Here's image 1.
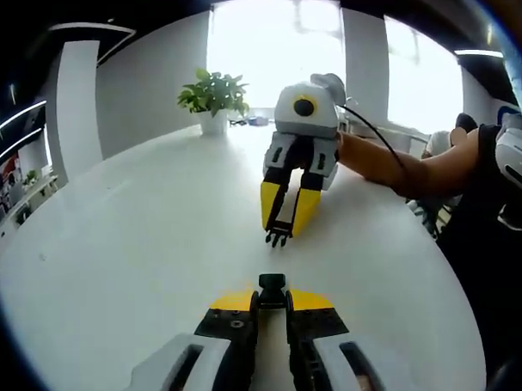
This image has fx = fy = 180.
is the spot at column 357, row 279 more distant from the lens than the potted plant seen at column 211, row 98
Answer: no
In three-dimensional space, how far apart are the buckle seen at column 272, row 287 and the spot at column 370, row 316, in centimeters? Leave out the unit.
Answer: 8.3
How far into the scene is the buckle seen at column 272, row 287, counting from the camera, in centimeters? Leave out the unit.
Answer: 12.2
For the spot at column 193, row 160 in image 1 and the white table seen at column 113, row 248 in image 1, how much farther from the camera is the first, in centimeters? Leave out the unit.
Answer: 28.8
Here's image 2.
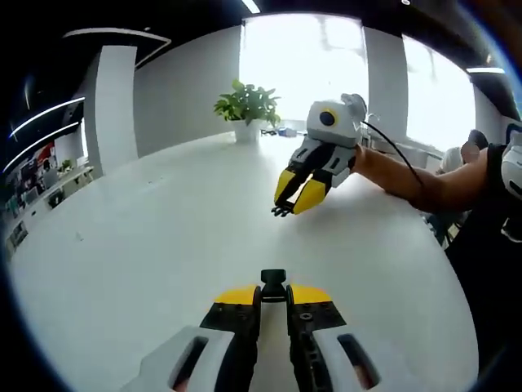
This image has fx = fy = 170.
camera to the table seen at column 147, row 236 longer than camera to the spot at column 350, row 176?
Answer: no
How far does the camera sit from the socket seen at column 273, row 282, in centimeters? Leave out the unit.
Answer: 12.5
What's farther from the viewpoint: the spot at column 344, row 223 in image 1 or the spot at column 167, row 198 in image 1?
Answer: spot at column 167, row 198 in image 1
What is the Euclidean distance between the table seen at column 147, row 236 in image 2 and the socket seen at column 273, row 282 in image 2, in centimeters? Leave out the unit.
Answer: 18.7
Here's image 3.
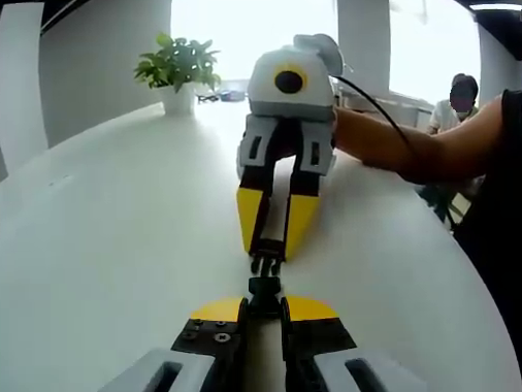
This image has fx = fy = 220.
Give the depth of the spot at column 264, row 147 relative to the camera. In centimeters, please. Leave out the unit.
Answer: 18.2
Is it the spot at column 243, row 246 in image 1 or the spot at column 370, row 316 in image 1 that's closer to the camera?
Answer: spot at column 370, row 316 in image 1
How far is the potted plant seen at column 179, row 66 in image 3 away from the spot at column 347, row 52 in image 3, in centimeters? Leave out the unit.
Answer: 183.7
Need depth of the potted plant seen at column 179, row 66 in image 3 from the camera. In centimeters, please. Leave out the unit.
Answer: 69.4
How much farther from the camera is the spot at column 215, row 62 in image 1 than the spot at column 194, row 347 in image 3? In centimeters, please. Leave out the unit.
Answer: 184.4
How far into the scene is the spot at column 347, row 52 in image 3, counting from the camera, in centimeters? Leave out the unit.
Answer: 173.3
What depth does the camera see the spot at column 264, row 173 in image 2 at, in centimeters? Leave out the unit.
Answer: 40.7
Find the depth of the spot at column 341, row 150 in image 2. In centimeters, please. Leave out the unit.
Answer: 22.6
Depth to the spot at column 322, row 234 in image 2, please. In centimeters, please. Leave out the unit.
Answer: 20.5
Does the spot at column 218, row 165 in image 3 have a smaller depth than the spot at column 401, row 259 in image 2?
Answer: no
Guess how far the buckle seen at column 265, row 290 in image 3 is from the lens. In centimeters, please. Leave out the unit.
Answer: 12.4
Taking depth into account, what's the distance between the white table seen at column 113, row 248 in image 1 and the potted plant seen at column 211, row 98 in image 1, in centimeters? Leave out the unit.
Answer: 77.5
